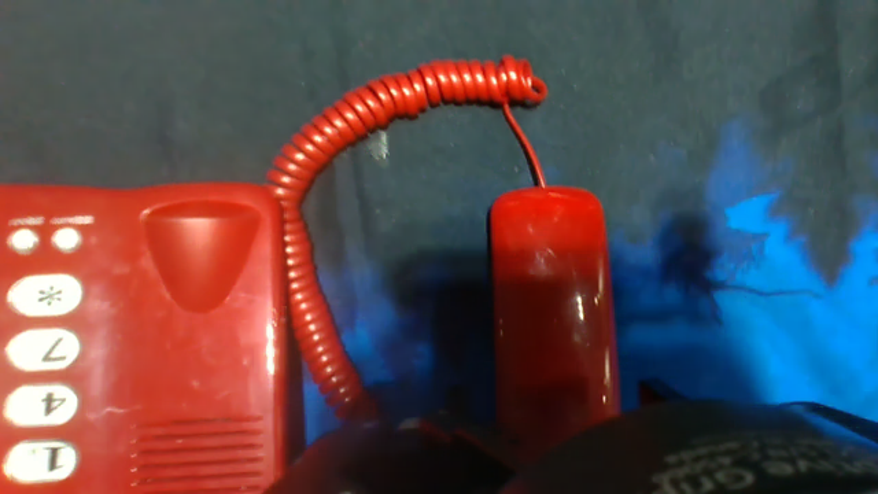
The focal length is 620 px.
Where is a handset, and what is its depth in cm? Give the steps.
Pixel: (550, 316)
Opposite edges: (496, 326), (614, 321)
Span in the image = sqrt((614 - 496)^2 + (326 - 321)^2) = 118 px
Physical span ≈ 4.6 cm
Depth = focal length * physical span / span in the image = 620 * 4.6 / 118 = 24.2 cm
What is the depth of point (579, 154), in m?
0.26
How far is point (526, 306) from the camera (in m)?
0.24
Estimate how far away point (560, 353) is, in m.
0.24
